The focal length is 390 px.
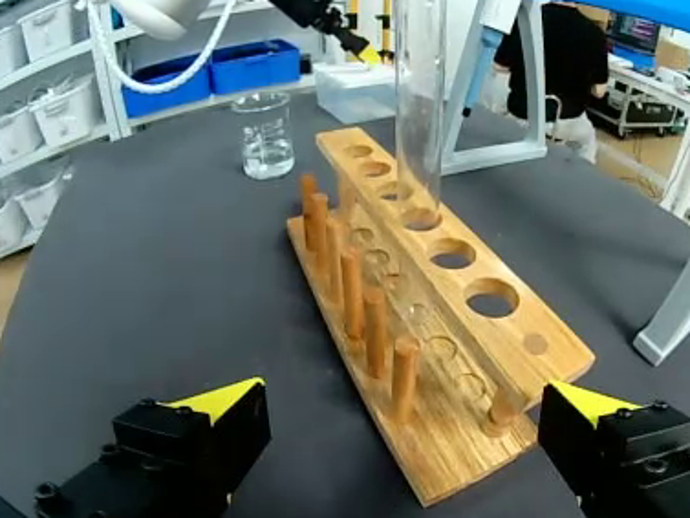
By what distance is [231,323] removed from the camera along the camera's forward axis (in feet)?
0.84

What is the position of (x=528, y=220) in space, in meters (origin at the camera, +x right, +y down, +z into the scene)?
(0.167, -0.035, 0.325)

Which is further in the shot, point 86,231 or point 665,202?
point 665,202

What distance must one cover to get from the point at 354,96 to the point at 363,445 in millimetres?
466

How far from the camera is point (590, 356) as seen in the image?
4.48 inches

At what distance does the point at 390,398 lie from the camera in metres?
0.19

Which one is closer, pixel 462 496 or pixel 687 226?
pixel 462 496

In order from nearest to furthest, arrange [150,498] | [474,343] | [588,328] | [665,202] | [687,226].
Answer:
[150,498] → [474,343] → [588,328] → [687,226] → [665,202]

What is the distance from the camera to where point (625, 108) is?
228.1 cm

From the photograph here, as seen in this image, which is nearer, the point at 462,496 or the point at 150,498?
the point at 150,498

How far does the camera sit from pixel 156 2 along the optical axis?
265mm

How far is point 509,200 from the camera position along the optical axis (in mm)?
352

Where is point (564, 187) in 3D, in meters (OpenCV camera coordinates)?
(0.238, -0.079, 0.369)

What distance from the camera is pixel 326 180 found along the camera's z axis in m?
0.41

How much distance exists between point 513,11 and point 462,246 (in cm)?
24.2

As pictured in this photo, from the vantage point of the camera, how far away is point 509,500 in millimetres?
148

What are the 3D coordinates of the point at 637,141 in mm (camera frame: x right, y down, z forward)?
(2416, -996, 2445)

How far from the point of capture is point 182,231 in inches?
13.74

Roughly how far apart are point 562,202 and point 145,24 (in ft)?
1.47

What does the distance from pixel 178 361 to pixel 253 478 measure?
9.7cm

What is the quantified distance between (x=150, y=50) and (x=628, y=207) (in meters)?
2.33

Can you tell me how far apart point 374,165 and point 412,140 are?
0.277ft

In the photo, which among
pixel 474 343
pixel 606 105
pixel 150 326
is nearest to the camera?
pixel 474 343
